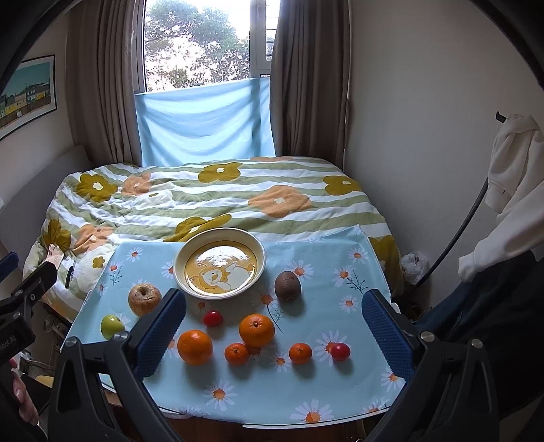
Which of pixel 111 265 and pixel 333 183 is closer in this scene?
pixel 111 265

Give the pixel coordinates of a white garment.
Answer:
(510, 190)

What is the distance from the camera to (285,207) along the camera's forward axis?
3.044 ft

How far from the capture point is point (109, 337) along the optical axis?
262 mm

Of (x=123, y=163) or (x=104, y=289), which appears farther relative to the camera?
(x=123, y=163)

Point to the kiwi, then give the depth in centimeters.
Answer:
(287, 286), 37.4 centimeters

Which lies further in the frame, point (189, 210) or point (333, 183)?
point (333, 183)

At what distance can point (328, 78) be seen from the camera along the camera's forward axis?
114.8 cm

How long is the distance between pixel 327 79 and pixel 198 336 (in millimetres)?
1606

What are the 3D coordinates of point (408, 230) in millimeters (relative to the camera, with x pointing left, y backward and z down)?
(-667, -873, -9)

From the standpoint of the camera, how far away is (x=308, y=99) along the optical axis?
1272mm

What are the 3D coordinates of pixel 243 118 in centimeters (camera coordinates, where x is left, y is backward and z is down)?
(22.8, -145.3, -88.9)

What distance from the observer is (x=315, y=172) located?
1.226 metres

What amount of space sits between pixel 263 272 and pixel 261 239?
1.162 ft

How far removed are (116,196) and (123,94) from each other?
0.812m

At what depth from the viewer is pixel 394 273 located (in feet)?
2.278

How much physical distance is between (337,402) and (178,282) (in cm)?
35.9

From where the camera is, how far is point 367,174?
3.925 ft

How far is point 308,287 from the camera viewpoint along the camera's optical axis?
0.413 m

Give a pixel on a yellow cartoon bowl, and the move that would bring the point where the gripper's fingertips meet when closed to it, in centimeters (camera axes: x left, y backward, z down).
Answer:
(258,250), offset (3.1, -32.8, 0.3)
